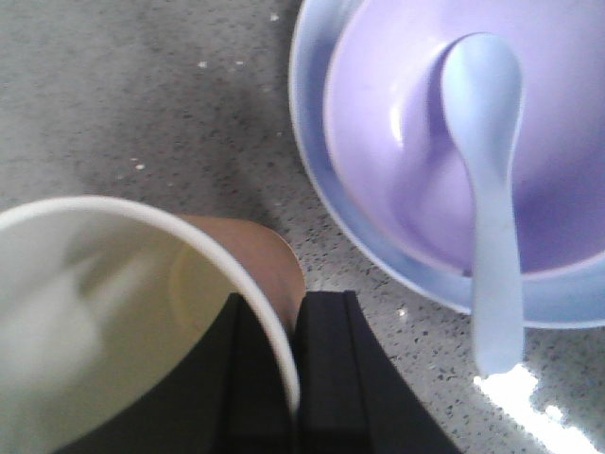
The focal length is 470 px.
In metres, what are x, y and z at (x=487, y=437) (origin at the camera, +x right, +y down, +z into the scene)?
(0.096, 0.114, 0.233)

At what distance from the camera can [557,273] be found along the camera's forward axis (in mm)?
167

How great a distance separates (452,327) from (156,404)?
0.201 m

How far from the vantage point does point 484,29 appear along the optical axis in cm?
22.5

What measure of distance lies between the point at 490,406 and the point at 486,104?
148mm

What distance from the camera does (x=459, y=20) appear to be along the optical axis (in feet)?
0.734

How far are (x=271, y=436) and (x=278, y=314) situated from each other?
0.93 inches

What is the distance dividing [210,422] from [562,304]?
0.193 metres

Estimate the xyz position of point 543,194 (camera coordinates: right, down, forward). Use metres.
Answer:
(0.106, -0.005, 0.201)

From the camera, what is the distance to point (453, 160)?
0.222m

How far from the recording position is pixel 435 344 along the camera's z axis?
240 mm

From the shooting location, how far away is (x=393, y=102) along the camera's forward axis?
0.231m

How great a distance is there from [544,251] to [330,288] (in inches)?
4.29

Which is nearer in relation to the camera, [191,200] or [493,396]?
[493,396]

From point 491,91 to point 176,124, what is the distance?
17.0 centimetres

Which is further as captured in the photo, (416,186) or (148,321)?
(416,186)

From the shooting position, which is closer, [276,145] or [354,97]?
[354,97]

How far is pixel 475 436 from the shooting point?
0.234m

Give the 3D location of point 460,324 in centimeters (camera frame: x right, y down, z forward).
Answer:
(8.5, 6.0, 23.8)

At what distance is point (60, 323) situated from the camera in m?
0.140

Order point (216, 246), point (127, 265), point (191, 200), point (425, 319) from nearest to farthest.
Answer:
point (216, 246) → point (127, 265) → point (425, 319) → point (191, 200)

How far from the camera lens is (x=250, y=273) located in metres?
0.088

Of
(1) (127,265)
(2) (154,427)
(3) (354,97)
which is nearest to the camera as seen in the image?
(2) (154,427)
